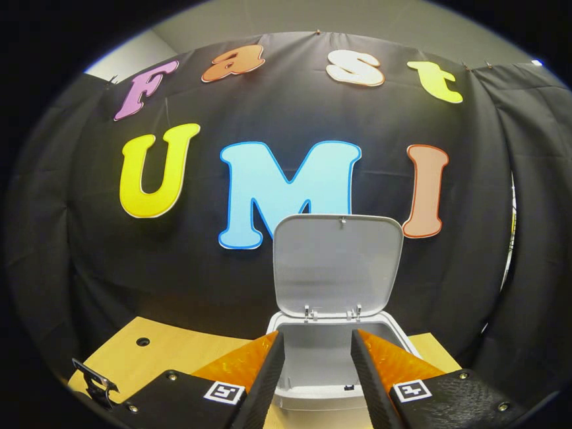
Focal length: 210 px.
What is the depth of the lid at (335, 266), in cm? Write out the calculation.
Actual span ~ 18.8 cm
Endpoints: (274, 264), (397, 268)
Span in the image = sqrt((397 - 274)**2 + (268 - 264)**2) = 123 px
Depth = focal length * actual span / span in the image = 210 * 18.8 / 123 = 32.1 cm
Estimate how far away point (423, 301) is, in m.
0.599
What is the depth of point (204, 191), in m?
0.453
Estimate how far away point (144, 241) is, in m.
0.463
